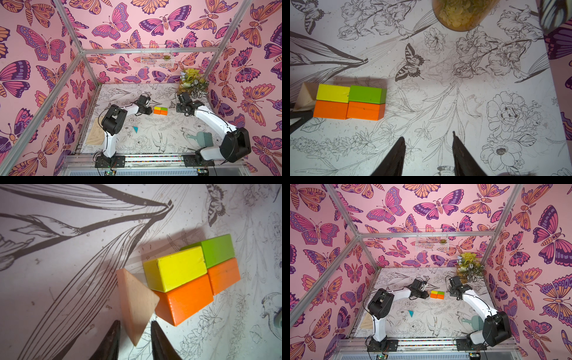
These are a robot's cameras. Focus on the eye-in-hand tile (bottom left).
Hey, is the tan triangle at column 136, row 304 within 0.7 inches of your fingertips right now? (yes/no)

no

